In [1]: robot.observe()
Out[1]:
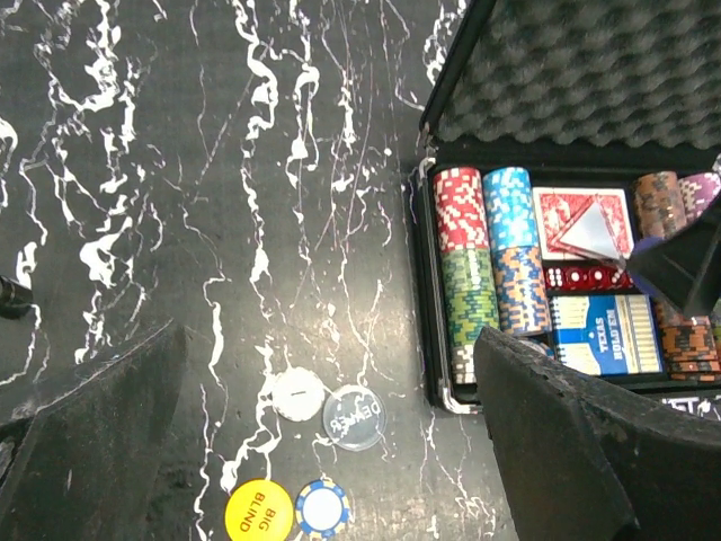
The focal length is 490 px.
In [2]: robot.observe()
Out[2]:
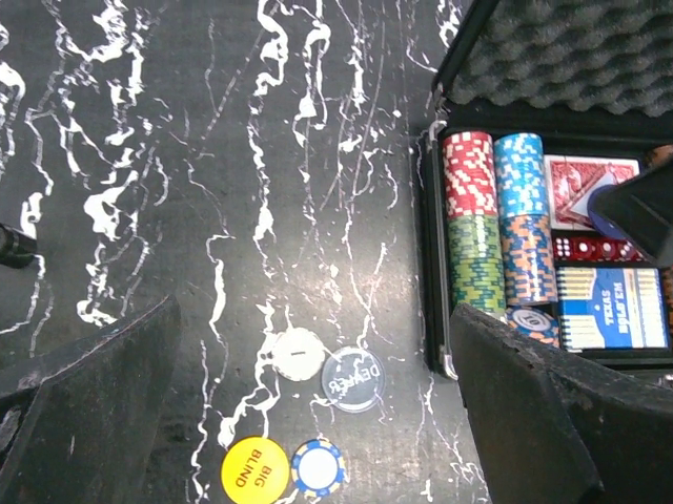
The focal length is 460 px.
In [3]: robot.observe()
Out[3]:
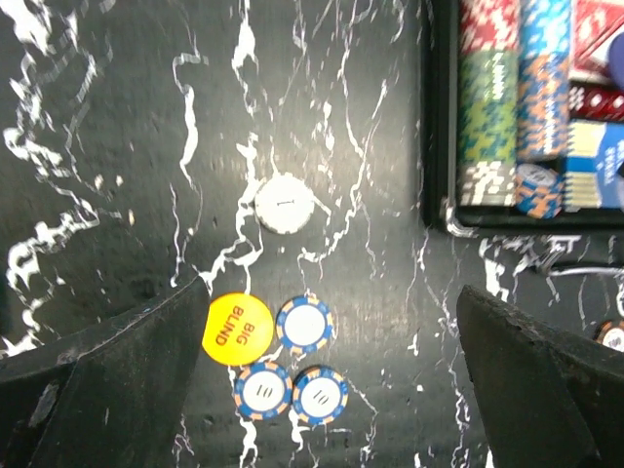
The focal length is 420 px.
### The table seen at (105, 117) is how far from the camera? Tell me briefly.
About 0.267 m from the camera.

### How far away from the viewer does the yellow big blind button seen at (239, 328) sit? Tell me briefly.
0.286 m or so.

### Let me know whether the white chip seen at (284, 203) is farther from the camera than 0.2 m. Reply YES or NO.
YES

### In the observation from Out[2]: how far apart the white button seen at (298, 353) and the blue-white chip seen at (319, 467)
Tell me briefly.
Roughly 0.086 m in a straight line.

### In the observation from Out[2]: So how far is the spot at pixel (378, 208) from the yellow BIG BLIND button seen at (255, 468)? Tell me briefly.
Roughly 0.225 m.

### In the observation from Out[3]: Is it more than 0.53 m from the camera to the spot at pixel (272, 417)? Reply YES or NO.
NO

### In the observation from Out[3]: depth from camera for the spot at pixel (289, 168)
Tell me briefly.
It's about 0.291 m away.

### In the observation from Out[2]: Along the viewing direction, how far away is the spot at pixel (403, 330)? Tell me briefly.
Close to 0.370 m.

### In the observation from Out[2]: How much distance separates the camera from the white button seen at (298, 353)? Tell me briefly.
I'd estimate 0.346 m.

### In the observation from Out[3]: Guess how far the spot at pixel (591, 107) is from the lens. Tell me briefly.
That's 0.308 m.

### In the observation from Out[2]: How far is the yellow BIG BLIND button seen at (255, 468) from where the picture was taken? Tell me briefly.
It's 0.327 m away.

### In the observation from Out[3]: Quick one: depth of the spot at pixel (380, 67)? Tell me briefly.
I'd estimate 0.301 m.

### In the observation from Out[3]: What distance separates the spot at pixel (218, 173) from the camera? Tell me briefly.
The depth is 0.282 m.

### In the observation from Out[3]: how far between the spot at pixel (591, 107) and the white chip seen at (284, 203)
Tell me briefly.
It's about 0.245 m.

